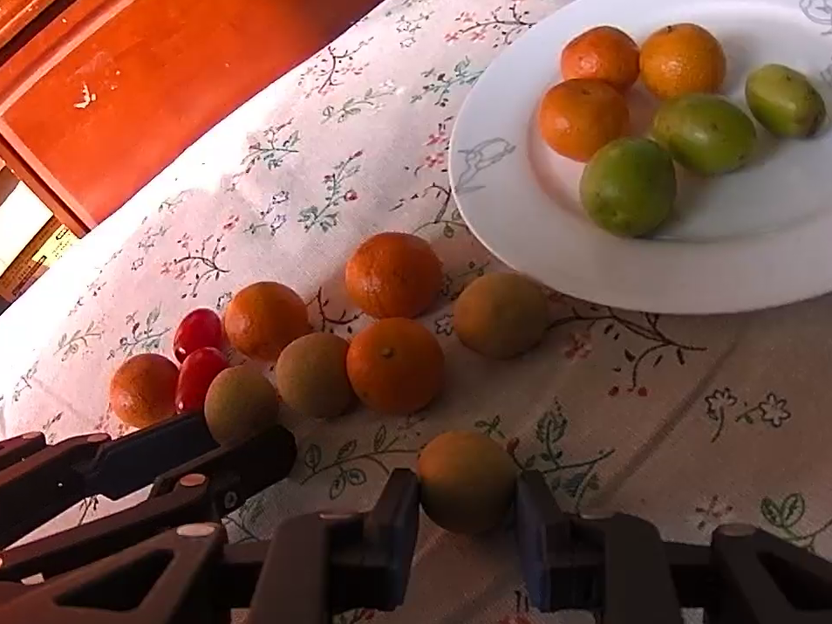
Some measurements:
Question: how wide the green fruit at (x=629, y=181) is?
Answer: To fit around the green fruit at (x=629, y=181), the fingers should spread 0.029 meters.

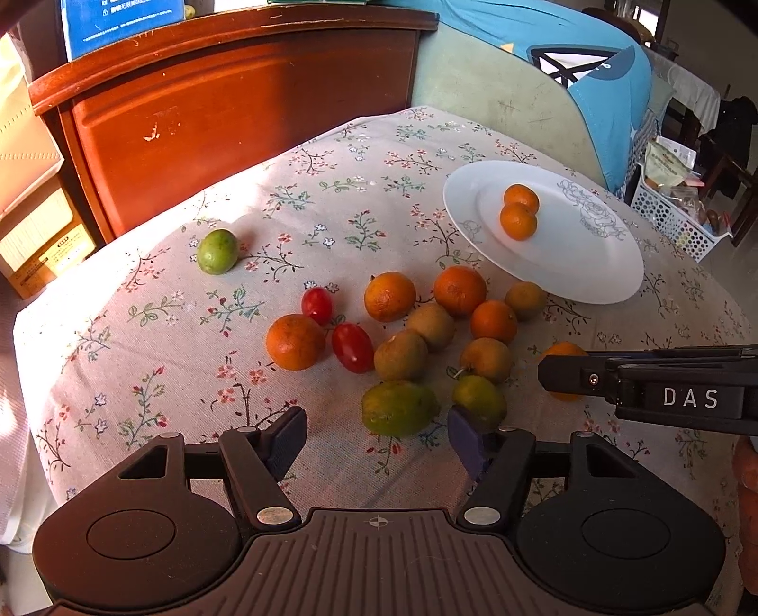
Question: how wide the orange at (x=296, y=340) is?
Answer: To fit around the orange at (x=296, y=340), the fingers should spread 0.030 meters.

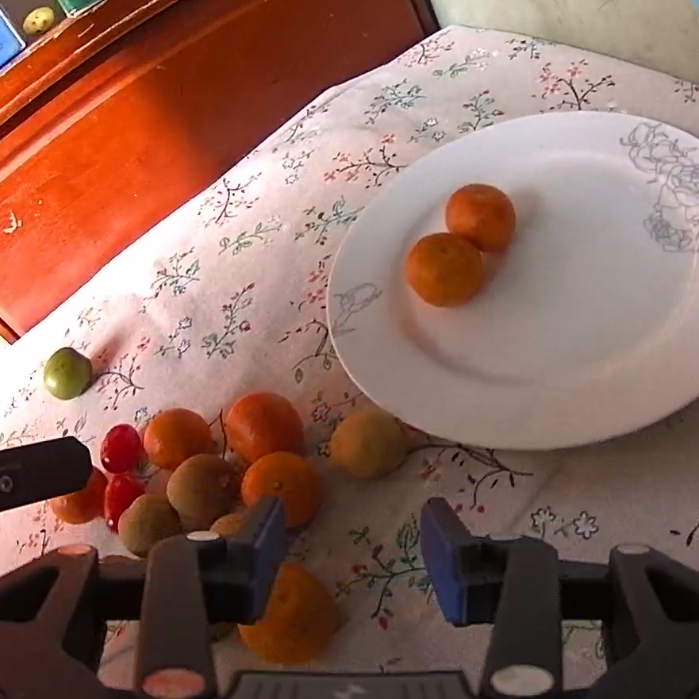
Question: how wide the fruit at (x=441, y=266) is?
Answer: To fit around the fruit at (x=441, y=266), the fingers should spread 0.033 meters.

